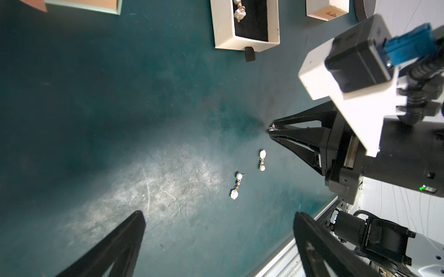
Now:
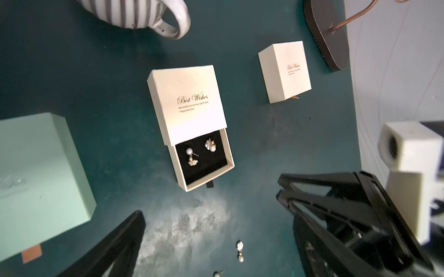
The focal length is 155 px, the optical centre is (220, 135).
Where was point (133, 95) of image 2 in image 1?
out of view
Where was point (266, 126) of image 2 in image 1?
[300, 39]
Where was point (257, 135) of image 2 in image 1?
[291, 43]
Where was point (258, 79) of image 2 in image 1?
out of view
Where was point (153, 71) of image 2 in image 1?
out of view
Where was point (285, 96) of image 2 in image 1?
[330, 0]
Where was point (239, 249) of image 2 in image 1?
[261, 158]
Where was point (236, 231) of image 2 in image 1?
[260, 138]
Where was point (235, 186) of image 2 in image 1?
[266, 87]
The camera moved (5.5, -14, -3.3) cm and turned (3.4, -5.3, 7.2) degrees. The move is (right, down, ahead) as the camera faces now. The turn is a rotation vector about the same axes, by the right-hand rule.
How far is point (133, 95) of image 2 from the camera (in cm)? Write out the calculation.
Match in image 1: out of view, so can't triangulate
Estimated depth ≈ 18.2 cm
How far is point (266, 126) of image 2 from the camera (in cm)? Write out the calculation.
Match in image 1: (300, 39)
Lens distortion: small, but non-square pixels can throw off triangulation
Estimated depth ≈ 29.6 cm
